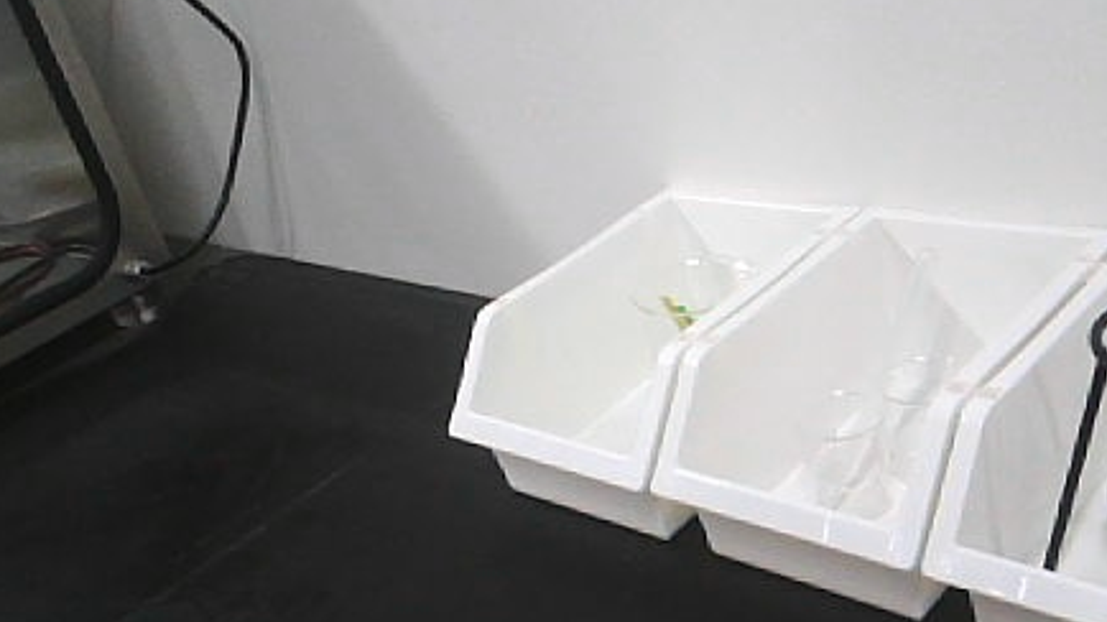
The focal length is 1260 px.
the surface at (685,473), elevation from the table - 2.6 inches.
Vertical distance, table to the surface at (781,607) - 0.0 inches.
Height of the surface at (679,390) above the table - 3.8 inches.
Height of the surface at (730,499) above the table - 2.4 inches.
